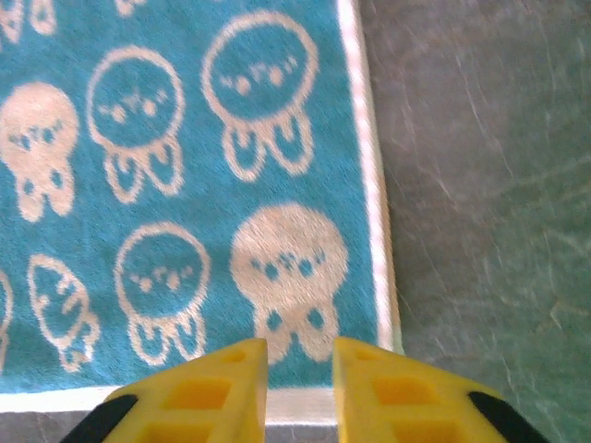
A straight line from the spot at pixel (88, 99) to the towel seen at (186, 194) would be 6.9 centimetres long.
Of the spot at pixel (45, 309) and the spot at pixel (524, 312), the one sitting further away is the spot at pixel (45, 309).
The picture puts the towel seen at (186, 194) at a depth of 16.3 centimetres.
The distance of the spot at pixel (465, 384) from the spot at pixel (113, 65) is about 18.5 centimetres.
Looking through the camera, the spot at pixel (88, 99) is about 17.1 centimetres away.
The distance from the camera to the spot at pixel (490, 384) comes out to 14.3 centimetres.
Of the spot at pixel (528, 298) and the spot at pixel (113, 65), the one nearer the lens is the spot at pixel (528, 298).
In camera coordinates, the spot at pixel (465, 384) has a depth of 6.7 centimetres.
